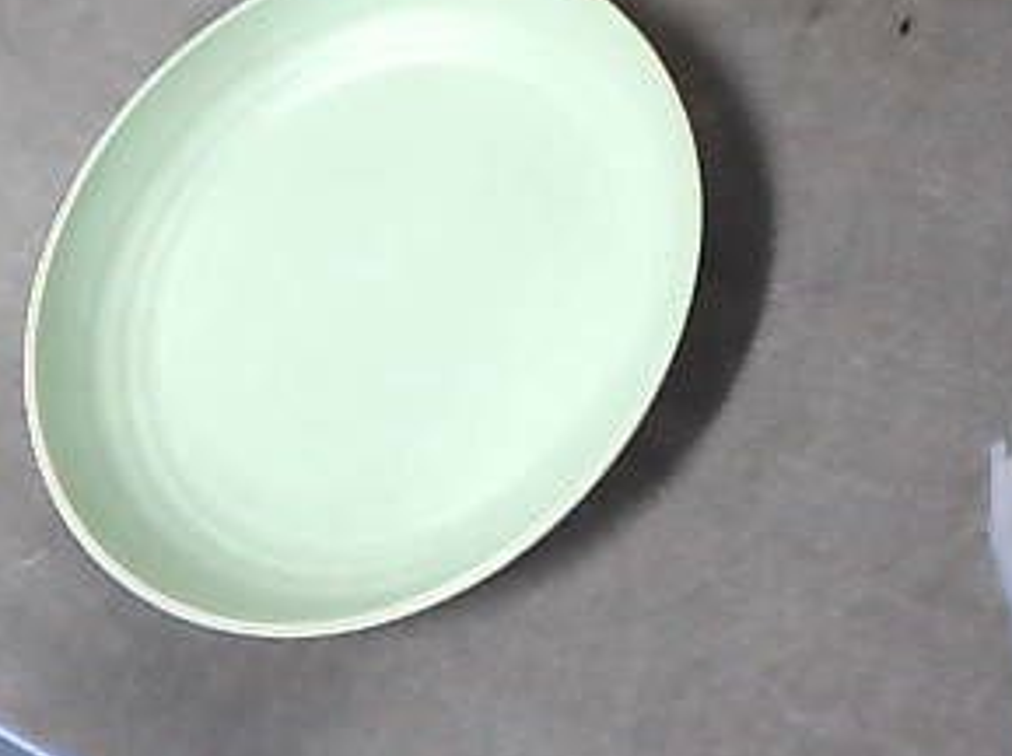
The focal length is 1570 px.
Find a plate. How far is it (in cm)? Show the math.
Location: (365, 288)
Edge pixels: (95, 560), (632, 23)
Apparent size = sqrt((632 - 95)^2 + (560 - 23)^2) = 759 px
Real size ≈ 19.5 cm
Distance = focal length * real size / apparent size = 1570 * 19.5 / 759 = 40.3 cm
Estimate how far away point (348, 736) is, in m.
0.38
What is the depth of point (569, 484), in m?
0.37
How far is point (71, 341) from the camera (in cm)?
44.9
